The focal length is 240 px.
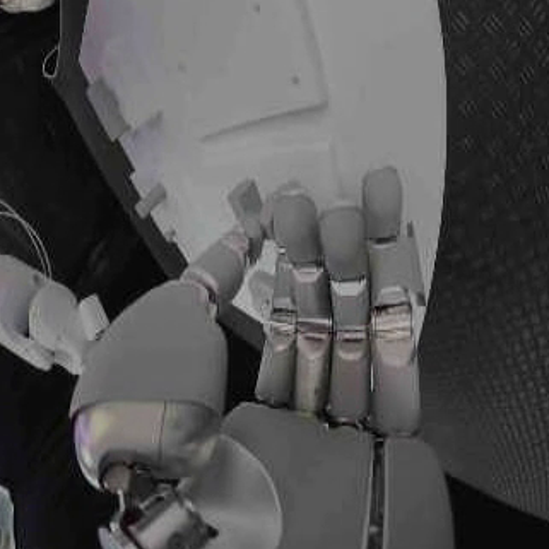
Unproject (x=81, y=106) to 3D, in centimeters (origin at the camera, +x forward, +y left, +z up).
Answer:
(31.6, 37.6, 27.0)

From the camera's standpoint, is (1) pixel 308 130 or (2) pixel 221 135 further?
(2) pixel 221 135

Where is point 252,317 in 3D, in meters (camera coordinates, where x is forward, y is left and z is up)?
(0.361, 0.034, -0.053)

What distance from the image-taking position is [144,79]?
0.147m

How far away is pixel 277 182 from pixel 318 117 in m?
0.040

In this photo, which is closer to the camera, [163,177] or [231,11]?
[231,11]

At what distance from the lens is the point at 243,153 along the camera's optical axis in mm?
136

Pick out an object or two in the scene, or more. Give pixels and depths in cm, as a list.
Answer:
- board (264, 16): 7.6 cm

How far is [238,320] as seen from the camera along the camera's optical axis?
407mm

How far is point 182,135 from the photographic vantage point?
0.175 meters

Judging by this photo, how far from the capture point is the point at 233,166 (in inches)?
5.90

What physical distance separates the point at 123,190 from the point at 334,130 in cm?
48.9

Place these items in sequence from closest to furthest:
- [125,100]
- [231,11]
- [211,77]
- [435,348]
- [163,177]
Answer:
[231,11]
[211,77]
[435,348]
[125,100]
[163,177]

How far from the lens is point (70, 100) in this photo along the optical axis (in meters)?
0.330

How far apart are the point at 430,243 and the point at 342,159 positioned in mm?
55

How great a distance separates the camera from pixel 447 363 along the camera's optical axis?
5.58 inches

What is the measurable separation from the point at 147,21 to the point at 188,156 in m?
0.097

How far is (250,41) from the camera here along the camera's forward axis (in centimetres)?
8.7
